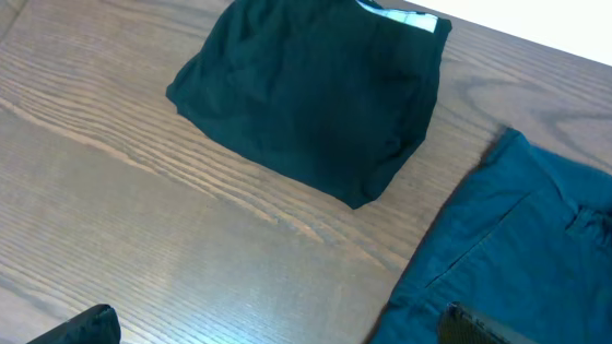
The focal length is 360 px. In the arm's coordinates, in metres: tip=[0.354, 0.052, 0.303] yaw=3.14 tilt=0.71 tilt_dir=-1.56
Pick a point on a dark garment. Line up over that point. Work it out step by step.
Dark garment: at (304, 87)
Where the gripper would land: (279, 297)
Offset right in the picture ≈ 0.028 m
Offset up in the picture ≈ 0.241 m
Picture right, in the arm's axes = (cos(yaw), sin(yaw)) = (cos(3.14), sin(3.14)) = (-1.000, 0.002)
Picture up, in the arm's axes = (-sin(yaw), cos(yaw)) = (-0.002, -1.000)
Move = offset right × picture right + offset up × picture up = 0.028 × (-1.000, 0.002) + 0.241 × (-0.002, -1.000) = (-0.028, -0.241) m
Target = tip + move = (0.354, 0.052) + (-0.028, -0.241) = (0.326, -0.189) m
Distance to move = √((-0.028)² + (-0.241)²) = 0.243 m
Lined up before moving (within 0.02 m)? 0.243 ≥ 0.02, so no
